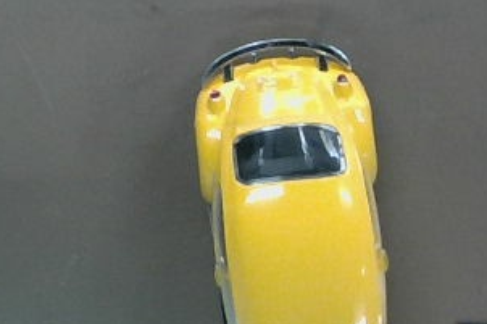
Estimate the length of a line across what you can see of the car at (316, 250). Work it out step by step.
Physical size ≈ 4.3 cm
Endpoints: (215, 263), (380, 243)
Size in pixels = √((380 - 215)² + (263 - 243)²) = 166 px
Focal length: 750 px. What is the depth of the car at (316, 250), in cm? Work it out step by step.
Distance = focal length × physical size / size in pixels = 750 × 4.3 / 166 = 19.4 cm
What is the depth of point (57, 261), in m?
0.228
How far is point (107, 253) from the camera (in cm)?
22.7
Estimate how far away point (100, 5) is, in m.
0.221
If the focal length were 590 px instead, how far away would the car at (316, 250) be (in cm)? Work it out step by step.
Distance = focal length × physical size / size in pixels = 590 × 4.3 / 166 = 15.3 cm
